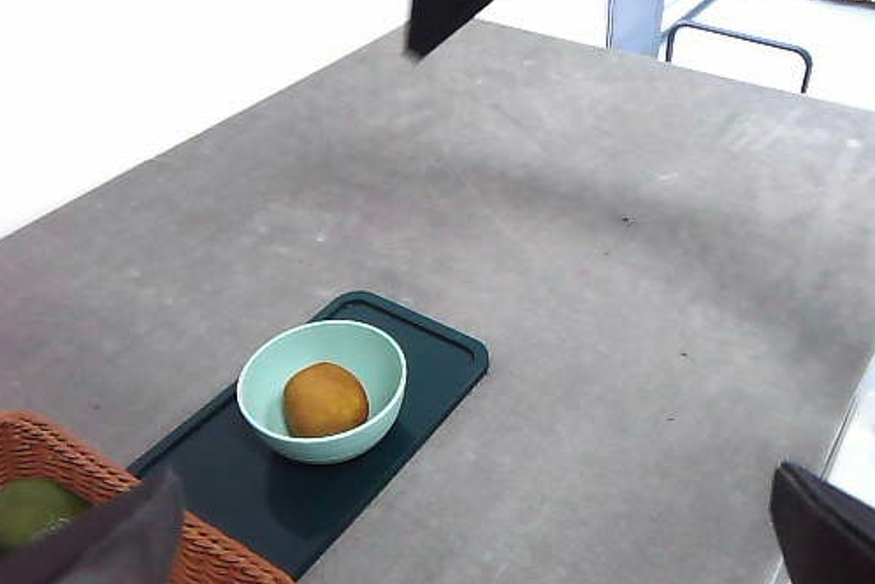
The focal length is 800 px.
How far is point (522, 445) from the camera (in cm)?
59.5
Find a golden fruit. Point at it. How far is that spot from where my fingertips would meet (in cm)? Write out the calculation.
Where the fingertips would meet: pixel (487, 490), depth ~ 12.3 cm
Golden fruit: pixel (325, 400), depth ~ 56.8 cm
Forward = object depth - fingertip depth = 56.8 - 12.3 = 44.5 cm
Right of the fingertips ~ -11.1 cm
Down from the fingertips ~ 4.3 cm
Total distance = sqrt(forward**2 + right**2 + down**2) = sqrt(44.5**2 + (-11.1)**2 + 4.3**2) = 46.1 cm
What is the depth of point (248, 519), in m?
0.551
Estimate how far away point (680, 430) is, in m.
0.602
